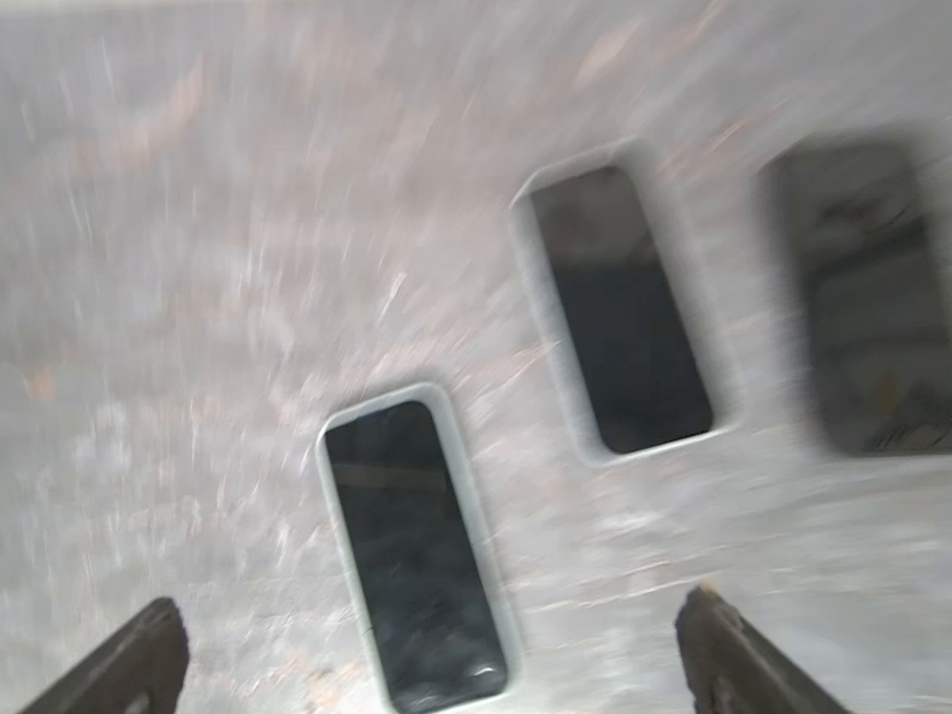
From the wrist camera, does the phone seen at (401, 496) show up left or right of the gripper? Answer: left
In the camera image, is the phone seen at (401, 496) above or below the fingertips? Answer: above
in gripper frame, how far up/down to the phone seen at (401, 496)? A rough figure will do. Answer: 11 centimeters down
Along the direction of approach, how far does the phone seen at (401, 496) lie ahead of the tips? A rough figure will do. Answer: roughly 15 centimeters
